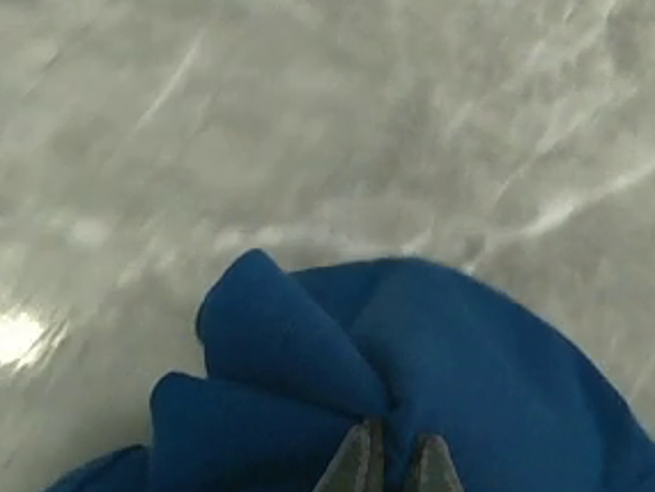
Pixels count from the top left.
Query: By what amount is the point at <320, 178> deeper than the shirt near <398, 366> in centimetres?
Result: 9.6 cm
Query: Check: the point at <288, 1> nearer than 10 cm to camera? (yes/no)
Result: no
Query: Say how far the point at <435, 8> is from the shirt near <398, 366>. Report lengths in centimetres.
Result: 14.8 cm
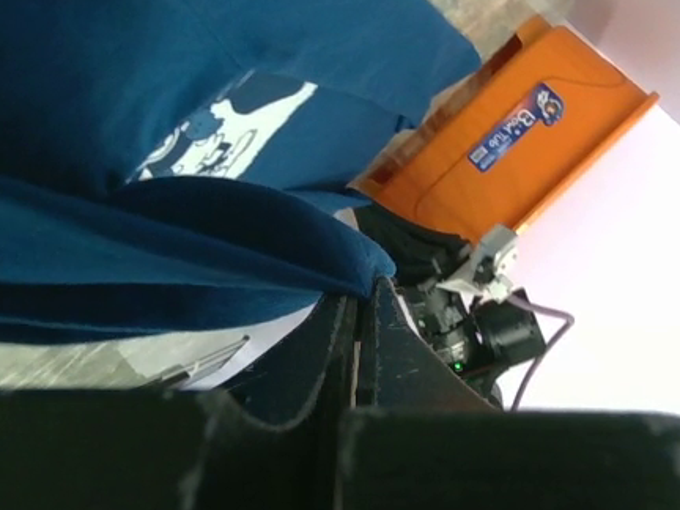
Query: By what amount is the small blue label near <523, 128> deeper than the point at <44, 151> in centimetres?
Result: 43.5 cm
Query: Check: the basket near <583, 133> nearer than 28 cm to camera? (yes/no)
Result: no
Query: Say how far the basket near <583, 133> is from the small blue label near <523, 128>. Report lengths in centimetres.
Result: 6.5 cm
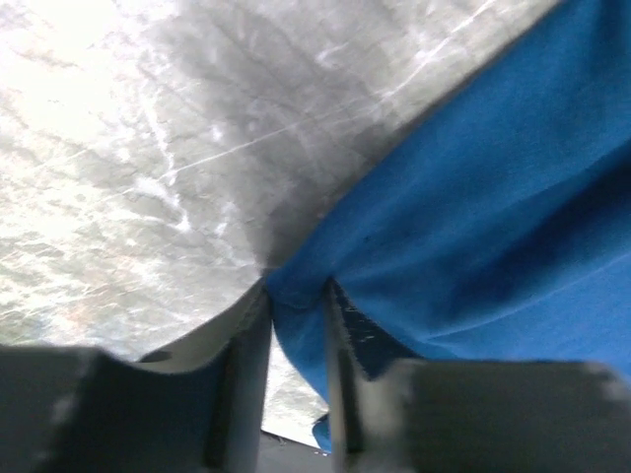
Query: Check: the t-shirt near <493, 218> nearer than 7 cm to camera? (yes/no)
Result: no
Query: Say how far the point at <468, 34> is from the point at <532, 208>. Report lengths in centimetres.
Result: 6.0 cm
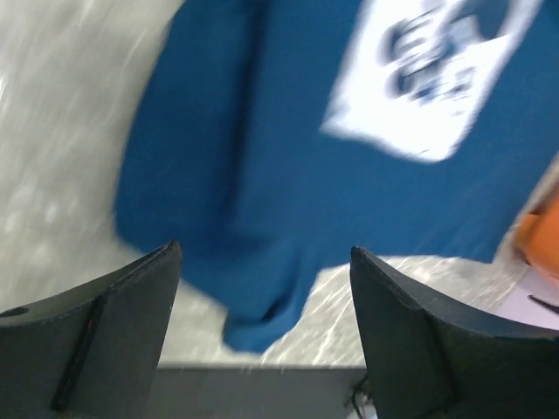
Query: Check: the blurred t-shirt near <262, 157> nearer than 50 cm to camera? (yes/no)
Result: yes
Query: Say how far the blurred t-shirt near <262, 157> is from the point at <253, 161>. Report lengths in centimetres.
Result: 0.9 cm
